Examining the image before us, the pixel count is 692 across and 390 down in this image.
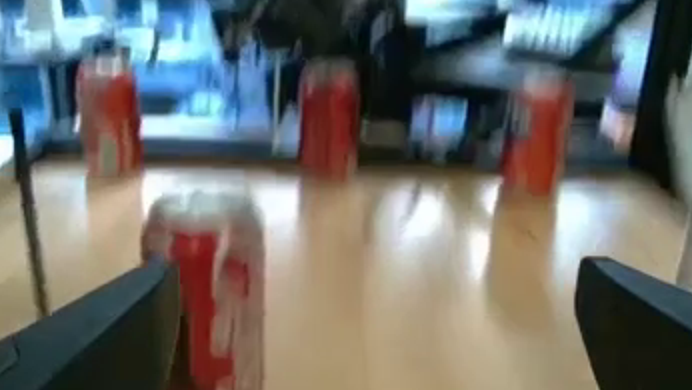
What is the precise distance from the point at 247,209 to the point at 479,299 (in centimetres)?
23.6

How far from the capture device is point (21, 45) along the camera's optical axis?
2061mm

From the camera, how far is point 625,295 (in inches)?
3.66

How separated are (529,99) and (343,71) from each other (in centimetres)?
19.5

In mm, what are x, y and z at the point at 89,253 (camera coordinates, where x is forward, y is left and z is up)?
(543, 220, -49)

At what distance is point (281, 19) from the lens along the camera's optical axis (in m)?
0.541

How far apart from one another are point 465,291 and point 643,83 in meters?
0.401

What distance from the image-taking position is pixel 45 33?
2.192 metres

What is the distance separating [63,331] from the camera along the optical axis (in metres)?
0.075

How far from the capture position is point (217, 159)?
2.552ft

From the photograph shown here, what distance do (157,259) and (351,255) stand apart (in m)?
0.260

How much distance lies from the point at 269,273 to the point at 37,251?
22.2 cm

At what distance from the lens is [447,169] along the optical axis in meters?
0.777

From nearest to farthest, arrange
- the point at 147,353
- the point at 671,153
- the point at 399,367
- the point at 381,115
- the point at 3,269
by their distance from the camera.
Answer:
the point at 147,353, the point at 399,367, the point at 3,269, the point at 671,153, the point at 381,115

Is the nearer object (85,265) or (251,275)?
(251,275)

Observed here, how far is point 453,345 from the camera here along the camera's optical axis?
17.46 inches

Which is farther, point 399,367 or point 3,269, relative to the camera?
point 3,269

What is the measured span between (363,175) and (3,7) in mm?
2296

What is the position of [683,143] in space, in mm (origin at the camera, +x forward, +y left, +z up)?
(717, -365, 57)

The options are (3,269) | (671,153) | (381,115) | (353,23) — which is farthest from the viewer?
(381,115)

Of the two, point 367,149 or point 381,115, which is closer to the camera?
point 367,149

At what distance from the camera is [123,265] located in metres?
0.527

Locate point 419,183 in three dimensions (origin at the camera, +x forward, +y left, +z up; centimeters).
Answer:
(73.0, -8.0, 1.4)
